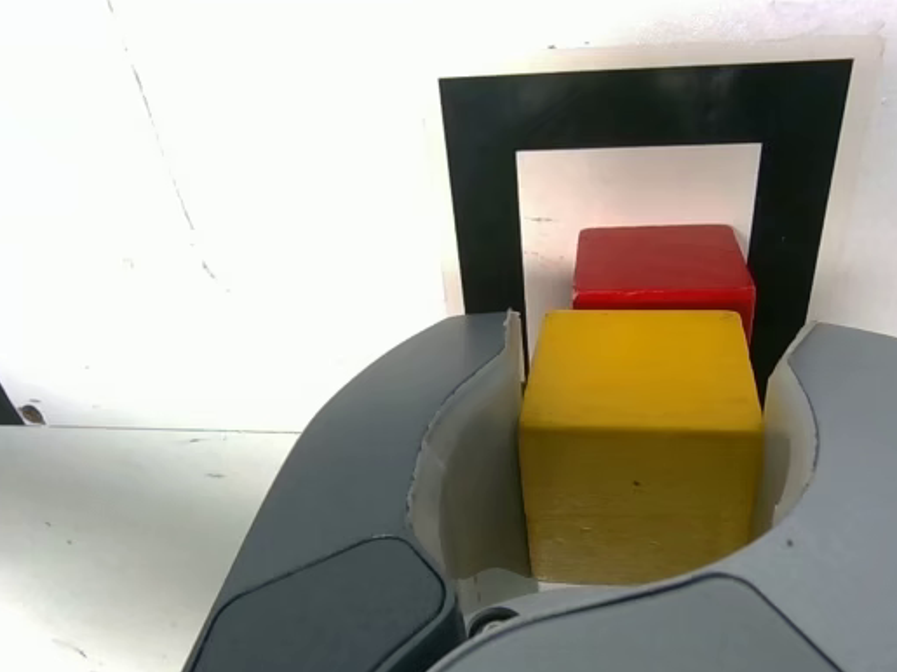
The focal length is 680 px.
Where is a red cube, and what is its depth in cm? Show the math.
Location: (641, 268)
Edges: (576, 255), (753, 284)
Size in pixels = √((753 - 576)² + (284 - 255)²) = 179 px
Actual size ≈ 4.3 cm
Depth = focal length · actual size / size in pixels = 680 · 4.3 / 179 = 16.3 cm
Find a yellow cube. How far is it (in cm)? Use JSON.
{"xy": [641, 408], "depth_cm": 11.5}
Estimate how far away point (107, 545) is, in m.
0.279
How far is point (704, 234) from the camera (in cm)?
17.5
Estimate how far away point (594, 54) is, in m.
0.160
